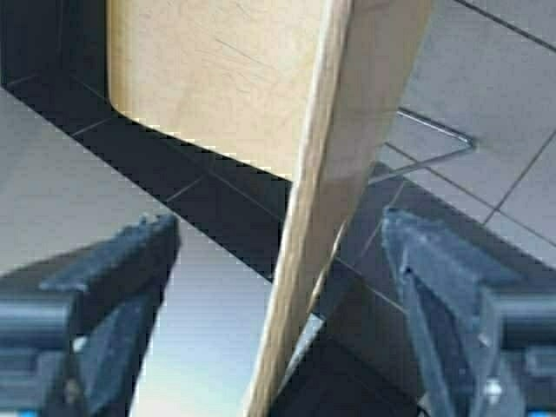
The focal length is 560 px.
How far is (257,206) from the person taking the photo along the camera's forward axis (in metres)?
1.209

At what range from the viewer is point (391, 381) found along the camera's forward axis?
3.970 feet

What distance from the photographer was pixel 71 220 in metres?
0.992

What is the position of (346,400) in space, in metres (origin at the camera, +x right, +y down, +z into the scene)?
(0.093, 0.412, 1.122)

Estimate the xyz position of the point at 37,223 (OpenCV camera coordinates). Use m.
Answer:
(-0.444, 0.050, 0.959)

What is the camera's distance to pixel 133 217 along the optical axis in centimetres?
105.4

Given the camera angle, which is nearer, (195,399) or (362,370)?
(195,399)

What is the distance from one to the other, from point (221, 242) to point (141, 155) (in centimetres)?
25.2

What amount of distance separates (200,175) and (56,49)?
42.5 centimetres

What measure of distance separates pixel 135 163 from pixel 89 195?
13.2 cm

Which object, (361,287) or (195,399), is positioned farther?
(361,287)

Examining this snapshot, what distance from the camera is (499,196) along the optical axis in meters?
0.989

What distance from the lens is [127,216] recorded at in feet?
3.446

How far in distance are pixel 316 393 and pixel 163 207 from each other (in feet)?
1.556

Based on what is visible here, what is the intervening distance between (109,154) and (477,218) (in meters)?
0.729

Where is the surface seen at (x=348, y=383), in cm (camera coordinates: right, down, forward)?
(10.1, 38.8, 115.5)

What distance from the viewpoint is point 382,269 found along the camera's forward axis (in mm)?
1171

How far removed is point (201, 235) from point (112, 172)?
0.717 ft

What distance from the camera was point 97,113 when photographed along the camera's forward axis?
47.67 inches

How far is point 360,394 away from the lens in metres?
1.151

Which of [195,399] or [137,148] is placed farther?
[137,148]
